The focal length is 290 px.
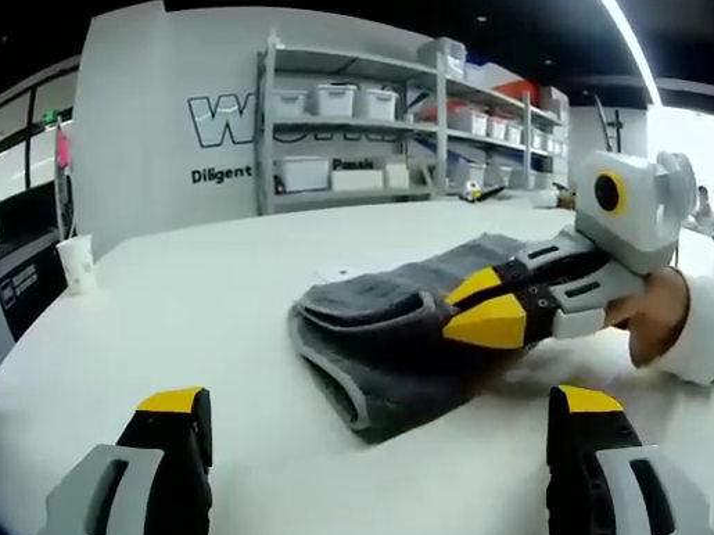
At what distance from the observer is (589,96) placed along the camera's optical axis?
3.655 m

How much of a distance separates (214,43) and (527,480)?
9.696 feet

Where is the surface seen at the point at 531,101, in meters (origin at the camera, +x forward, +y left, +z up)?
(3.803, -2.960, 2.864)

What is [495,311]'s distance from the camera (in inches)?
5.82

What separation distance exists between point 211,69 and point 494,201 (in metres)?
2.422

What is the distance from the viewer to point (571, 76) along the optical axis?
122.48 inches

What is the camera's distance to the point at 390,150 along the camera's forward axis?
9.466 ft

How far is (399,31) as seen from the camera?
8.190 feet

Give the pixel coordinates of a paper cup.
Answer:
(74, 264)

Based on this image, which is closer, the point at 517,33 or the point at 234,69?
the point at 234,69

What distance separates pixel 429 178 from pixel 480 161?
3.582ft

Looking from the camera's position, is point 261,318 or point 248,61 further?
point 248,61

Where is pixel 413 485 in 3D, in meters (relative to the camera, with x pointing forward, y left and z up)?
(0.109, -0.025, -0.104)

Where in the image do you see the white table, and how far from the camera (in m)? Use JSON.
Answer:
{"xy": [205, 304], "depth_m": 0.302}

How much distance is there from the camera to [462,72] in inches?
91.79

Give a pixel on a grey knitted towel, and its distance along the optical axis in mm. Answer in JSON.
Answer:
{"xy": [386, 334], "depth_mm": 166}

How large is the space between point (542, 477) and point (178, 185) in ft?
8.678

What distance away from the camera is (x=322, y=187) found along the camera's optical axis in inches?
90.78

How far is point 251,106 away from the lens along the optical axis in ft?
7.031

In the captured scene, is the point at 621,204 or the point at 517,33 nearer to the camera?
the point at 621,204
